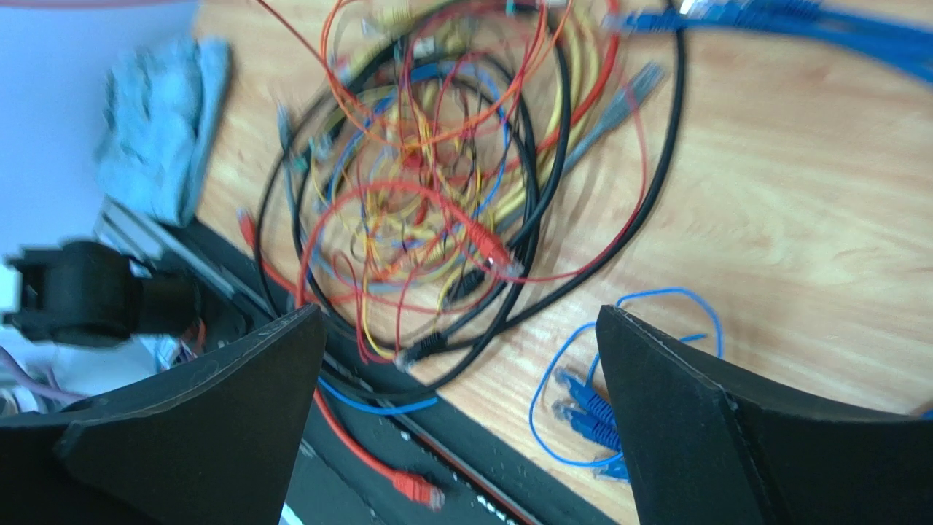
Where does the red plug at (414, 487) sit, left or right, with respect to the gripper?

Left.

